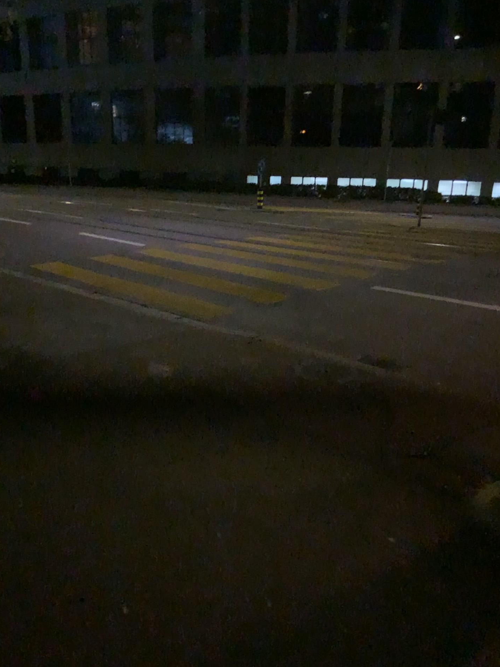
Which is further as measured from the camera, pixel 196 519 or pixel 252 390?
pixel 252 390

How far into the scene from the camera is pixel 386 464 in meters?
3.03

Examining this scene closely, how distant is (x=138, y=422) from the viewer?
3586 millimetres

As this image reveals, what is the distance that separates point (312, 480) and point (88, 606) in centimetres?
127

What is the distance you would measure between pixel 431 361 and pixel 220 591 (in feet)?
11.2

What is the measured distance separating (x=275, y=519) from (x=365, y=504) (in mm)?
448

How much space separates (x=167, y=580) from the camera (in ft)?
6.94

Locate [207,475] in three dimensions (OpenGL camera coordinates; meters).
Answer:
(-0.22, -0.73, -2.91)

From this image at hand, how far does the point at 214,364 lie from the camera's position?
469cm

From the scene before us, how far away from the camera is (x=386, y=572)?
2173mm

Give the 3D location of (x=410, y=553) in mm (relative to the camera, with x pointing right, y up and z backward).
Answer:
(649, -895, -2279)

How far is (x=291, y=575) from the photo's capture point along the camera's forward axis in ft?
7.08

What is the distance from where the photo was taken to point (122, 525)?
245cm

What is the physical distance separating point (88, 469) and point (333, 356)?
8.72 feet

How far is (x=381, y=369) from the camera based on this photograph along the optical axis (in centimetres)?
469

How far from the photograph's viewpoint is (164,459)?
121 inches

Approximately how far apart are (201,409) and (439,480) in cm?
164

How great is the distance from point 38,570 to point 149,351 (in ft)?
9.58

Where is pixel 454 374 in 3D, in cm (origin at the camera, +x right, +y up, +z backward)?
(168, -34, -459)
